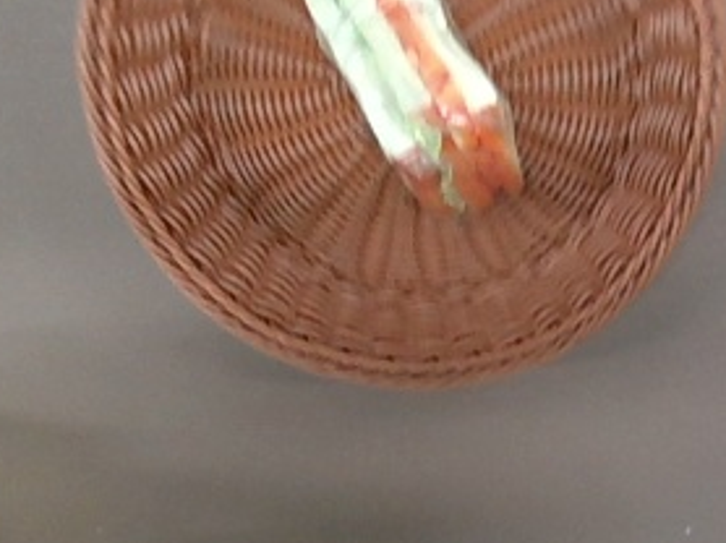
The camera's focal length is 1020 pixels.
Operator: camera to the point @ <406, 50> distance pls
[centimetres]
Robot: 41.7
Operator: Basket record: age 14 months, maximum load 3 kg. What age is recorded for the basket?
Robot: 14 months
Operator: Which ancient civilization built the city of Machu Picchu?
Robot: Machu Picchu was built by the Inca civilization.
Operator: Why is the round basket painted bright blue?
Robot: It isn't blue; it's brown.
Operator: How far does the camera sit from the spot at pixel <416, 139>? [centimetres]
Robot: 39.6
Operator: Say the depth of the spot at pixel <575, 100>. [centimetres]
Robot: 50.1
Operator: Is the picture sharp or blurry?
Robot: The picture is rather soft and blurry, with little fine detail.
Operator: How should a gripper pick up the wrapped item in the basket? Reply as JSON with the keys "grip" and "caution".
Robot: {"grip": "close gently on both sides of the item", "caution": "avoid squeezing hard or tearing the wrapper"}
